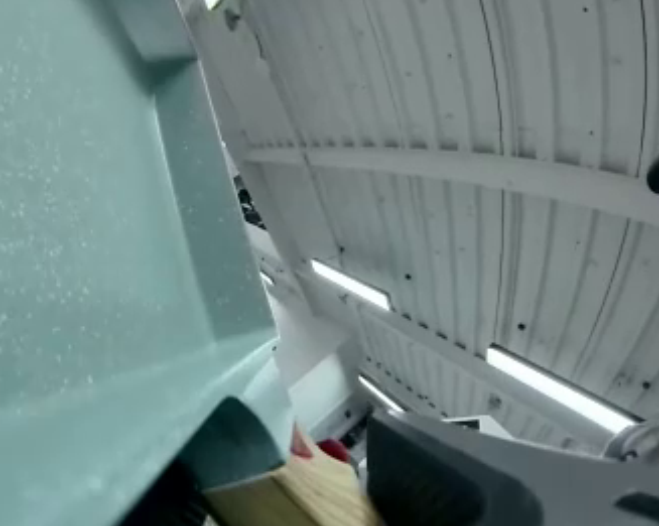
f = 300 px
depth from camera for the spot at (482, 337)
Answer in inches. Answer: The depth is 101.4 inches.
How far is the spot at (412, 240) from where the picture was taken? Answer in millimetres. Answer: Maybe 2616 millimetres.
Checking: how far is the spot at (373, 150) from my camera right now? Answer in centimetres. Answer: 225.1 centimetres.
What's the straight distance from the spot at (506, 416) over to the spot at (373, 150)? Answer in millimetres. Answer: About 2974 millimetres.
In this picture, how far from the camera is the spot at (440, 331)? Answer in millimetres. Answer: 3044 millimetres, roughly.
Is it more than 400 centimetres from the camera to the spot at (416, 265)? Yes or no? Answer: no
